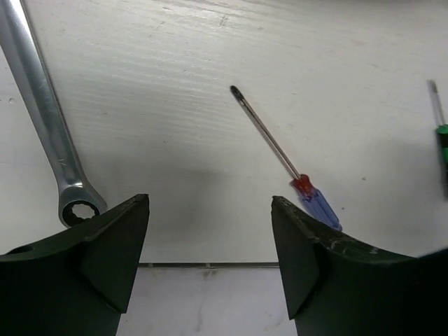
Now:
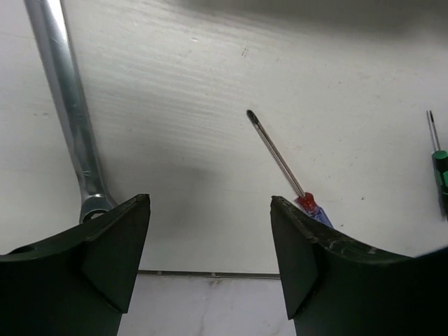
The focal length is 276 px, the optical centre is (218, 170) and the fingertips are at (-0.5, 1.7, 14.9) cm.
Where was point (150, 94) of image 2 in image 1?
[123, 72]
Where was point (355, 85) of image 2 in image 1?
[348, 53]
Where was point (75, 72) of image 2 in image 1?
[37, 51]
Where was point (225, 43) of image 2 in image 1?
[201, 12]
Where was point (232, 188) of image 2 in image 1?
[221, 173]
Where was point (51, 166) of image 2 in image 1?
[23, 156]
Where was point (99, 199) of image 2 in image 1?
[78, 189]
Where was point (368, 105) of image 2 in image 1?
[364, 75]
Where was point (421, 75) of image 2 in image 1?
[422, 40]
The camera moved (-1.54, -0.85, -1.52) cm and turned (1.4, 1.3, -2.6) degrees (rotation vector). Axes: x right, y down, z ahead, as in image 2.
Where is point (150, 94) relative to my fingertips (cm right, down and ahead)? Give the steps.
Match in image 1: (123, 72)
Lens distortion: small
Without the rotation = (123, 72) rotated by (-1.4, -1.3, 2.6) degrees = (121, 74)
Disparity in x = 121 − 150 = -29 px
Pixels from centre = 121 − 218 = -97 px
Depth = (focal length × move right − pixels from centre × move ahead) / disparity = (276 × (-1.54) − (-97) × (-1.52)) / (-29) = (-425.04 − 147.44) / (-29) = -572.48 / (-29) = 19.7 cm
Right of the camera = (x − centre x) × depth / focal length = (150 − 218) × 19.7 / 276 = -4.9 cm
Down from the camera = (y − centre y) × depth / focal length = (94 − 170) × 19.7 / 276 = -5.4 cm
From the fingertips = (right, down, depth) − fingertips = (-4.9, -5.4, 19.7) − (-0.5, 1.7, 14.9) = (-4.4, -7.1, 4.8) cm
Is that point where the fingertips would close? no
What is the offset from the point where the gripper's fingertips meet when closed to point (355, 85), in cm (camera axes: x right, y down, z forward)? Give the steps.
Match in image 1: (348, 53)
Lens distortion: small, but there's too little parallax to triangulate reliably
Depth ≈ 22.3 cm
Right of the camera = (x − centre x) × depth / focal length = (355 − 218) × 22.3 / 276 = 11.1 cm
Down from the camera = (y − centre y) × depth / focal length = (85 − 170) × 22.3 / 276 = -6.9 cm
From the fingertips = (right, down, depth) − fingertips = (11.1, -6.9, 22.3) − (-0.5, 1.7, 14.9) = (11.6, -8.6, 7.4) cm
Is that point where the fingertips would close? no
